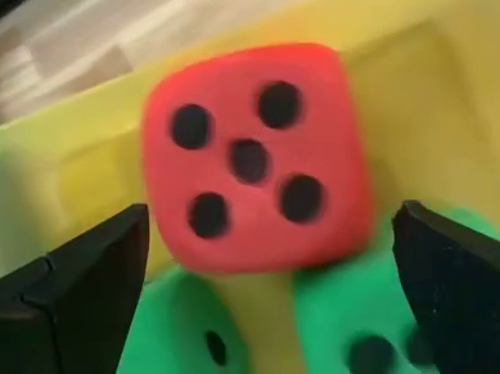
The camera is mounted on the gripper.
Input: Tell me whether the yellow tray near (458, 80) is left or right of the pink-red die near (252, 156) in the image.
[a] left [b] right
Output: [b]
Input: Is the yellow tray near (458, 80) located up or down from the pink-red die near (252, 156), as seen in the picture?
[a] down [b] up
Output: [b]
